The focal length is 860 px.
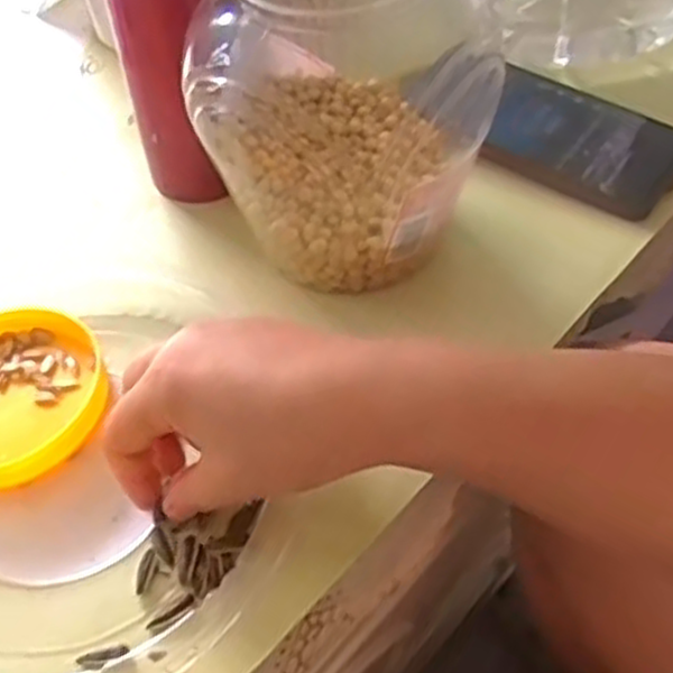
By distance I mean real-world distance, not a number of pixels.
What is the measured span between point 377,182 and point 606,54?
0.218 meters

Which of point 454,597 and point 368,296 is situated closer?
point 368,296

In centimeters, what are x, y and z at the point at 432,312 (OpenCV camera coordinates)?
(5.2, -1.4, 47.6)

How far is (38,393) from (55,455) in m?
0.036

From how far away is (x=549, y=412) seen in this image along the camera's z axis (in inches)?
13.03

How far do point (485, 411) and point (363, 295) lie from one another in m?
0.159

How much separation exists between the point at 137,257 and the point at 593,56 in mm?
327

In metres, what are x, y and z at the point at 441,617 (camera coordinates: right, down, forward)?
(0.075, 0.203, 0.645)

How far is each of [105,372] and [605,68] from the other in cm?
38.0

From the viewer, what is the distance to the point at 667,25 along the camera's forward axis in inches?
22.56

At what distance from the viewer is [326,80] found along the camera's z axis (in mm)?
482

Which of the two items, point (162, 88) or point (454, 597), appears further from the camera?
point (454, 597)

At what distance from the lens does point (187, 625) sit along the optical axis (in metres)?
0.357

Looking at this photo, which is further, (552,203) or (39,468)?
(552,203)

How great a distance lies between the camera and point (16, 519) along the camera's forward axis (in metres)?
0.392

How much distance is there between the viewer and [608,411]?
33.7 centimetres

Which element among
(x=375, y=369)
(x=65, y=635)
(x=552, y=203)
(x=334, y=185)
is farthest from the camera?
(x=552, y=203)

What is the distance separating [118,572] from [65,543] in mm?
30

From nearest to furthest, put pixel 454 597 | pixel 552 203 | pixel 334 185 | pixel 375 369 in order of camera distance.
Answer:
1. pixel 375 369
2. pixel 334 185
3. pixel 552 203
4. pixel 454 597

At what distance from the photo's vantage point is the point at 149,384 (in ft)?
1.088

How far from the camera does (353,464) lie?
1.084ft

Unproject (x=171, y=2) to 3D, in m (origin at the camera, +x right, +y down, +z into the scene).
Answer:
(-0.085, -0.172, 0.430)

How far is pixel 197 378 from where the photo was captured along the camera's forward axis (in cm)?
32.5
